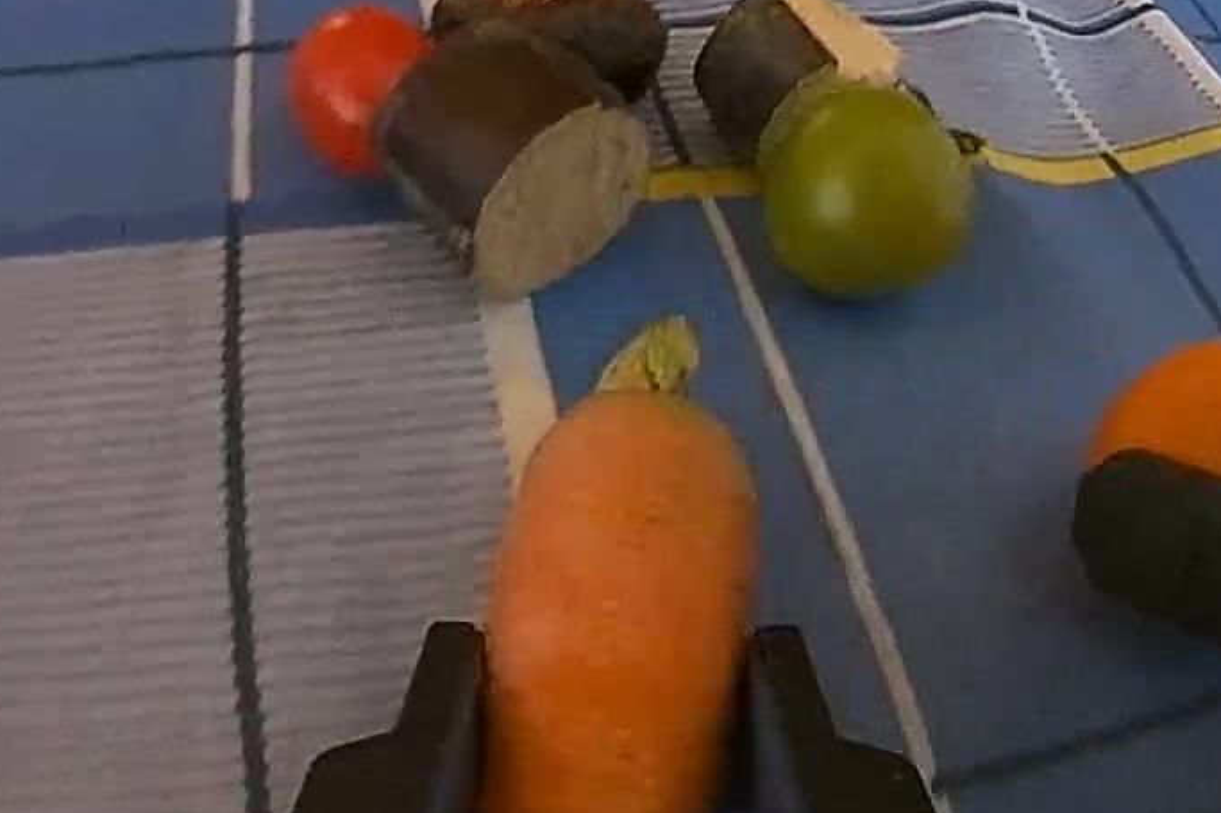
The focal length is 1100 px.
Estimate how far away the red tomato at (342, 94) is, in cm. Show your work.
Physical size: about 2.7 cm
Opposite edges: (322, 160), (372, 3)
Size in pixels = sqrt((372 - 322)^2 + (160 - 3)^2) = 165 px
Distance = focal length * physical size / size in pixels = 1100 * 2.7 / 165 = 18.0 cm
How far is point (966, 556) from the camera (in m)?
0.15
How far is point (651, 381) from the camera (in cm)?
13.7
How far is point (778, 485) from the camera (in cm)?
15.1
